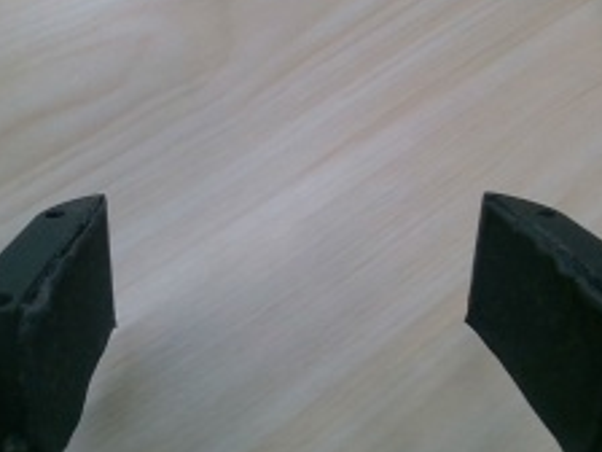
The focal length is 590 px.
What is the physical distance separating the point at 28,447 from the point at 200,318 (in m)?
0.070

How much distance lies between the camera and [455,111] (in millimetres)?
179

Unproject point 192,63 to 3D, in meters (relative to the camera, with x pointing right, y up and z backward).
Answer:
(-0.032, 0.048, -0.168)

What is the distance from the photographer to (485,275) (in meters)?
0.101

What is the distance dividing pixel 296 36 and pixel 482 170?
0.068 metres

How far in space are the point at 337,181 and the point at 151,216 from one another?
5.1cm

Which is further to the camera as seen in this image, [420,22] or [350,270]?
[420,22]

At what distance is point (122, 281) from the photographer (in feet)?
0.447

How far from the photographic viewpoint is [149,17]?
17.2 centimetres

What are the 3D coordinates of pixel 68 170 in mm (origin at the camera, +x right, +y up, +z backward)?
(-60, 14, -145)

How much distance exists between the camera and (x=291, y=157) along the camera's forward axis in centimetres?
16.1

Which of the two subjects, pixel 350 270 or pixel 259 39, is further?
pixel 259 39

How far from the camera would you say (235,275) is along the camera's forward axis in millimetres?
143

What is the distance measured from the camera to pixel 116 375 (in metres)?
0.127

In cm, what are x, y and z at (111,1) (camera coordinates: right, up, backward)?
(-5.9, 7.0, -17.2)

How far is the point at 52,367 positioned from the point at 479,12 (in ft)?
0.590

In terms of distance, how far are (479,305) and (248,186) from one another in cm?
7.2

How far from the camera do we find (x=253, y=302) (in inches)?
5.56

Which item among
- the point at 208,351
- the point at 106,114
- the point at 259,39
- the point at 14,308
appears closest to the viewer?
the point at 14,308

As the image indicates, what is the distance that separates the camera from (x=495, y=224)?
0.097 meters

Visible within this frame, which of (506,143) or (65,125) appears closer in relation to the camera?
(65,125)

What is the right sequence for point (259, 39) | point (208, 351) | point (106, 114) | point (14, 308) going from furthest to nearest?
point (259, 39) > point (106, 114) > point (208, 351) > point (14, 308)

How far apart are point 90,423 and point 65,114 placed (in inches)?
3.19
